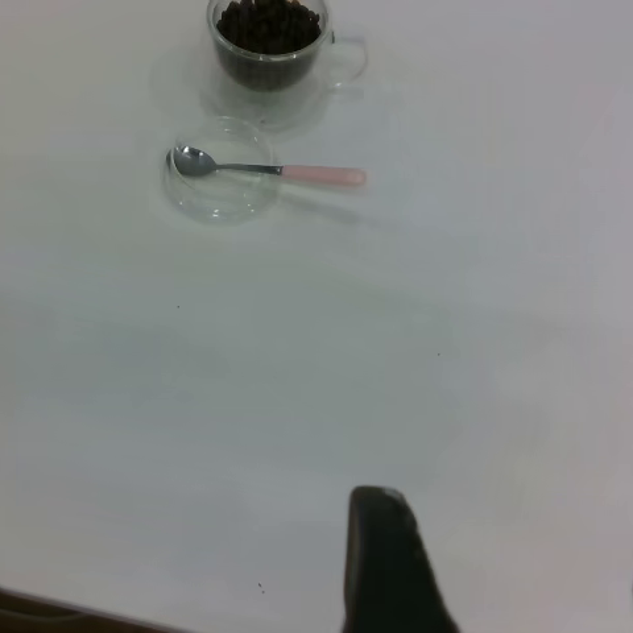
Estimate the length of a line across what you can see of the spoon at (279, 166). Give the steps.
True size: about 14.2 cm
Endpoints: (174, 160), (365, 172)
Size in the image = sqrt((365 - 174)^2 + (172 - 160)^2) = 191 px
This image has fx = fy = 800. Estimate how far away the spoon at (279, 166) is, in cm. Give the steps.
Distance from the camera = focal length * true size / size in the image = 800 * 14.2 / 191 = 59.5 cm
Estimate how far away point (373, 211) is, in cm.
58.2
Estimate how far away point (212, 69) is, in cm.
65.1
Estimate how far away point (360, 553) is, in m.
0.102
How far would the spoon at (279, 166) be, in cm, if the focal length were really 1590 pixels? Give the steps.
Distance from the camera = focal length * true size / size in the image = 1590 * 14.2 / 191 = 118.2 cm
